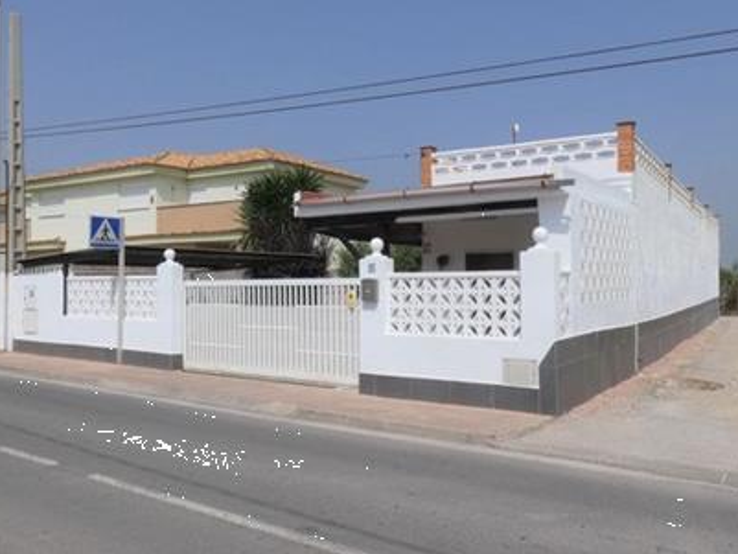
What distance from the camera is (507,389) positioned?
34.7 ft

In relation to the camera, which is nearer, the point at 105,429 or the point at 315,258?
the point at 105,429

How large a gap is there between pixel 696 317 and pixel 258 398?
18119 millimetres

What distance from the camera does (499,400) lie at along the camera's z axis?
1062 cm

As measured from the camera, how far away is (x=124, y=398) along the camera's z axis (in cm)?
1259

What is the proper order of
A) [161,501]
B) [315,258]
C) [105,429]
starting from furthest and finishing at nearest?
[315,258] → [105,429] → [161,501]

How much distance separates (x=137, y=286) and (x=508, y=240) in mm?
7224

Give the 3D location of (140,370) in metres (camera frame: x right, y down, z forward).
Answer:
(-4.00, 1.64, 15.31)

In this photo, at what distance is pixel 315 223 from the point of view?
57.3ft

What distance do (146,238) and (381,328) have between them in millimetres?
25078

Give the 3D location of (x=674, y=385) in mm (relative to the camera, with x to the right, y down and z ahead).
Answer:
(4710, 1674, 13007)

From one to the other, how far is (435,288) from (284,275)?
532 inches

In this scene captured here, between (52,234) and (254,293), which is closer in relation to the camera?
(254,293)

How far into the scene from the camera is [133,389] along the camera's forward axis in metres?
13.4

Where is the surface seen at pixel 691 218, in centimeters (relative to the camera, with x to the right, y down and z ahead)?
(945, -173, 2467)

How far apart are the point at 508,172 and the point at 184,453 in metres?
10.9

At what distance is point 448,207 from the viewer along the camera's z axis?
47.7ft

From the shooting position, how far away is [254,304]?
14.2m

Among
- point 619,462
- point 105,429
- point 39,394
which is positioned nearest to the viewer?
point 619,462

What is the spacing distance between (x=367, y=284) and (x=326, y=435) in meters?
3.01

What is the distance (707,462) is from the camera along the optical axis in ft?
25.3

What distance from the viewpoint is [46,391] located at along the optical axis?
43.9 feet
